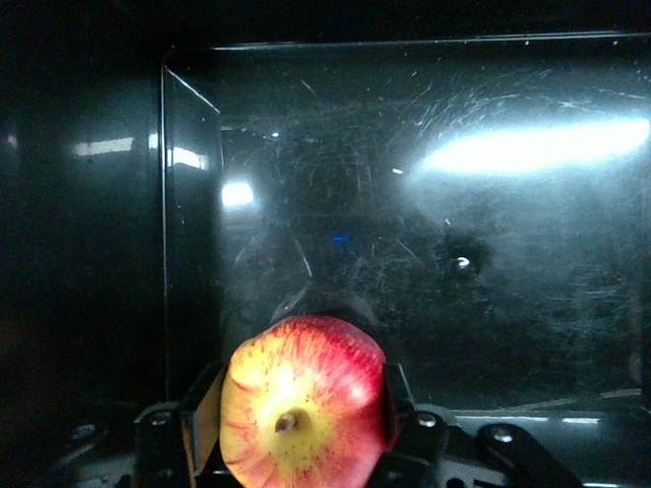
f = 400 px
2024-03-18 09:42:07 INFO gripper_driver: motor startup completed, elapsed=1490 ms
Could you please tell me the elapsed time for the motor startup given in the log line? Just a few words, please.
1490 ms

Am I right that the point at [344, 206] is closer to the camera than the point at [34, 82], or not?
no

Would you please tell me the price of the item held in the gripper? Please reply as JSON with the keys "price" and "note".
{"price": null, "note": "The price can't be told from the photo."}

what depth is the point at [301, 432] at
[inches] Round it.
5 inches.

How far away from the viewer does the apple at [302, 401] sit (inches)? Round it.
5 inches.

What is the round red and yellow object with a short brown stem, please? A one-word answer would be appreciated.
Apple

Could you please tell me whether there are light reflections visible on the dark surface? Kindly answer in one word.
Yes

